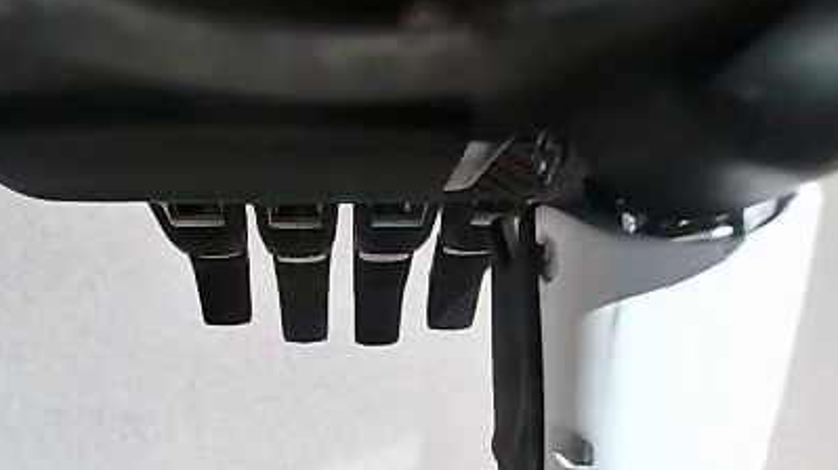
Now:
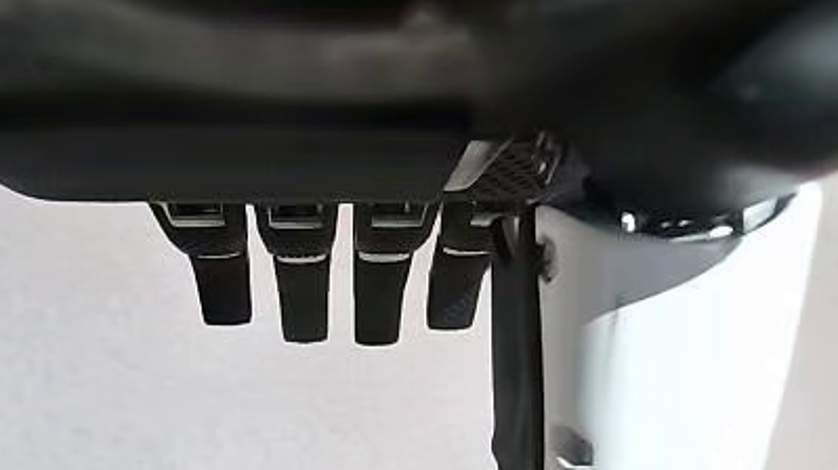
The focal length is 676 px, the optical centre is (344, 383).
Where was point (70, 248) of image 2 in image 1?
[27, 228]
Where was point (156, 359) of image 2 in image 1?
[129, 333]
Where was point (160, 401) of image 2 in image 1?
[138, 375]
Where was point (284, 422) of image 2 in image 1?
[266, 383]
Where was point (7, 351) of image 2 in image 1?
out of view
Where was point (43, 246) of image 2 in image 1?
out of view
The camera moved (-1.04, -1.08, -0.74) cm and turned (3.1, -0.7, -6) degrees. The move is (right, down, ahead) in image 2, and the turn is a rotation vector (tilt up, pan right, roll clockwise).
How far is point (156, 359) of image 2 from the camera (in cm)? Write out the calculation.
Same point in image 1: (129, 333)
Lens distortion: small
With the camera's turn undone = (129, 333) rotated by (-3.1, 0.7, 6) degrees = (143, 348)
Parallax in x = 143 - 156 = -13 px
Pixels from centre = 143 - 344 = -201 px
Depth = (focal length · move right - pixels from centre · move ahead) / parallax = (676 · (-1.04) - (-201) · (-0.74)) / (-13) = (-703.04 - 148.74) / (-13) = -851.78 / (-13) = 65.5 cm
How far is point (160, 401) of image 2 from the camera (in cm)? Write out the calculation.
Same point in image 1: (138, 375)
Lens distortion: small
With the camera's turn undone = (138, 375) rotated by (-3.1, 0.7, 6) degrees = (147, 390)
Parallax in x = 147 - 160 = -13 px
Pixels from centre = 147 - 344 = -197 px
Depth = (focal length · move right - pixels from centre · move ahead) / parallax = (676 · (-1.04) - (-197) · (-0.74)) / (-13) = (-703.04 - 145.78) / (-13) = -848.82 / (-13) = 65.3 cm
